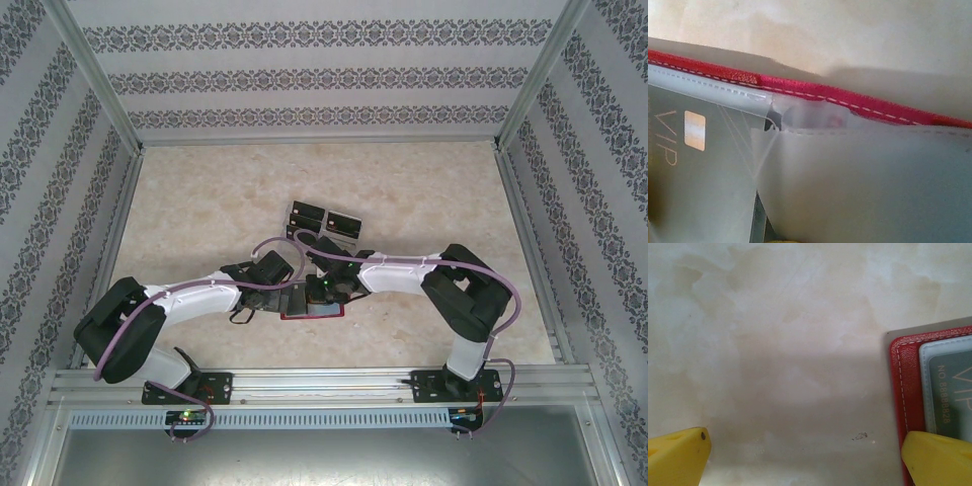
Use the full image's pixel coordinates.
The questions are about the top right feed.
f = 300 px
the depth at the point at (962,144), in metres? 0.066 metres
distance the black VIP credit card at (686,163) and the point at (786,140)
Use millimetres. 39 millimetres
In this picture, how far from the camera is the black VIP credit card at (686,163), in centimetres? 9.3 centimetres
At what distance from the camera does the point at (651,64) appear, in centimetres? 9.4 centimetres
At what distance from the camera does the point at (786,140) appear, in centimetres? 7.8 centimetres
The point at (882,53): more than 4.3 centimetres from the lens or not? yes
